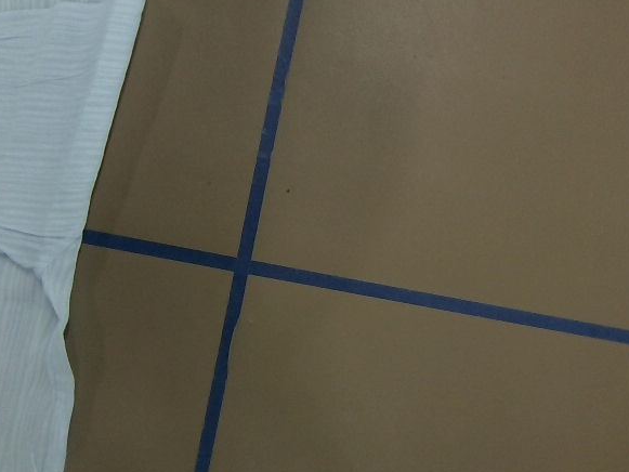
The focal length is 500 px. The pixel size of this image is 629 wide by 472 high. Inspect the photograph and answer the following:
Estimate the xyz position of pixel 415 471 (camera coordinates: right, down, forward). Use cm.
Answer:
(7.0, 16.5, 35.1)

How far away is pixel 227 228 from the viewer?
1.133 feet

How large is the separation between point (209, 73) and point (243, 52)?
2.7 cm

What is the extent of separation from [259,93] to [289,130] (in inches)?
1.30

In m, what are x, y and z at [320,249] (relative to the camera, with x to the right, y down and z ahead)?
(0.005, 0.009, 0.348)

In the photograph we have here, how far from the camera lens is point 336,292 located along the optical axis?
34.8 centimetres

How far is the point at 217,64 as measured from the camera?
345mm

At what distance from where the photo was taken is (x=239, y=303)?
345 millimetres

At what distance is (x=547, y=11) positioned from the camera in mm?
356

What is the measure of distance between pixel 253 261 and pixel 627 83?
11.66 inches

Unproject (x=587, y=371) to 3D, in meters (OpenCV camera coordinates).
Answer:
(0.194, 0.097, 0.356)

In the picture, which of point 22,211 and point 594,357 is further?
point 594,357

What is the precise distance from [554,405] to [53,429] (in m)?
0.34

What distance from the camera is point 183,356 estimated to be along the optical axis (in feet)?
1.12

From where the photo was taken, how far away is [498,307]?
353mm

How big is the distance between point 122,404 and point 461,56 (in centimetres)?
33.6

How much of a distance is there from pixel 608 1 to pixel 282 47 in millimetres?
238

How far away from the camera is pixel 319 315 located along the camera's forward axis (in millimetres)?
348

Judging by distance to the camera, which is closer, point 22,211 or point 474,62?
point 22,211

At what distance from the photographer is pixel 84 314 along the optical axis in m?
0.34

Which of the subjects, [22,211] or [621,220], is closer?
[22,211]
